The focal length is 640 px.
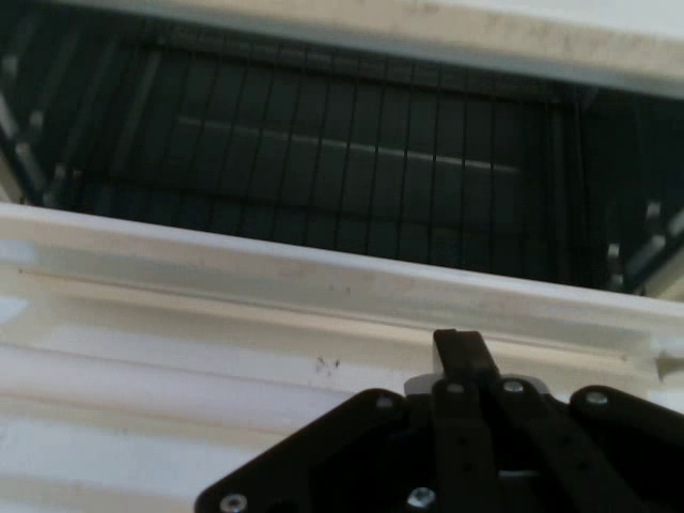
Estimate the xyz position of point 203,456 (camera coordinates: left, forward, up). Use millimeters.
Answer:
(94, 439, -136)

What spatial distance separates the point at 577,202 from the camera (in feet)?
1.641

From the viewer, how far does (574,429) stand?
11.3cm

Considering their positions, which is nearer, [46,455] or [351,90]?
[46,455]

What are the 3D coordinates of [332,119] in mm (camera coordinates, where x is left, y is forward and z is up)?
(8, 545, 116)

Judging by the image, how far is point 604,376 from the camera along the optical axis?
442 millimetres

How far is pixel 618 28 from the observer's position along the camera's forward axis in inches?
8.46

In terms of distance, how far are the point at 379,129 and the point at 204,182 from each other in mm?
154

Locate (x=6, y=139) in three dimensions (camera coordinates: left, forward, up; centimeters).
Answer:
(19.5, 37.9, 6.8)

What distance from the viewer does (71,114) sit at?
447mm

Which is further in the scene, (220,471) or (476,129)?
(476,129)

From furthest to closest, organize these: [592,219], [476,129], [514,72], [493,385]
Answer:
[476,129]
[592,219]
[514,72]
[493,385]

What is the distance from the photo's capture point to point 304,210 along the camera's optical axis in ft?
1.629

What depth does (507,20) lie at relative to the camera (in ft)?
0.709

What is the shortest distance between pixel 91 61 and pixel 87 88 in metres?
0.021

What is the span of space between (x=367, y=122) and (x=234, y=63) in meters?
0.128

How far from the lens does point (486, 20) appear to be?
0.216 meters

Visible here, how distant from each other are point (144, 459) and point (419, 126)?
0.337 meters

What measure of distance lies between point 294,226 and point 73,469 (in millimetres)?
223

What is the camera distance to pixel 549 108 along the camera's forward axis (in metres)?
0.567

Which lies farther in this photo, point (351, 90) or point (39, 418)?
point (351, 90)

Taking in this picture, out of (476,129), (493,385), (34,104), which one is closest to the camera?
(493,385)

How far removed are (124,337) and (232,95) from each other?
21.8cm
